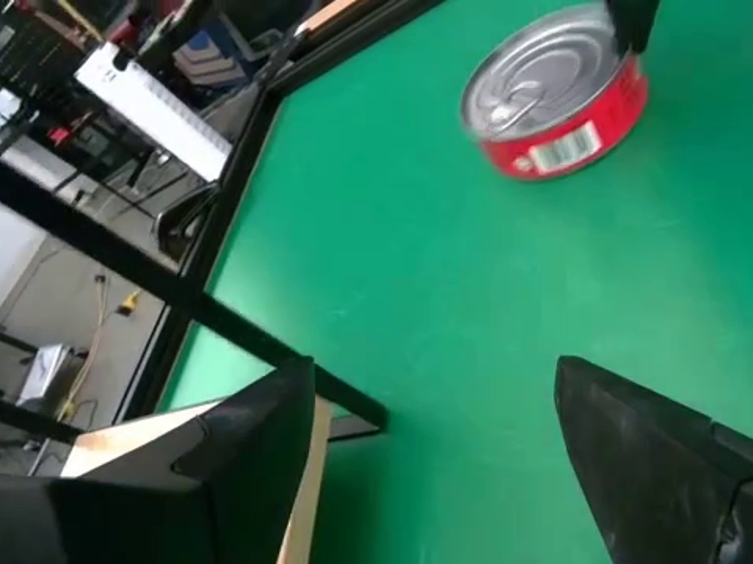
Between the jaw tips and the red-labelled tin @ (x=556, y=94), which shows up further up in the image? The red-labelled tin @ (x=556, y=94).
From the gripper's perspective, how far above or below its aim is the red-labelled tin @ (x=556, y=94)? 5.9 centimeters up.
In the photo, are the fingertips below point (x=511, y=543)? No.
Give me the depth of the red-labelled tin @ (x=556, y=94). 22.3 centimeters.
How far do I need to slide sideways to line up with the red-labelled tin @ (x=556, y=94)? 6.0 centimeters right.
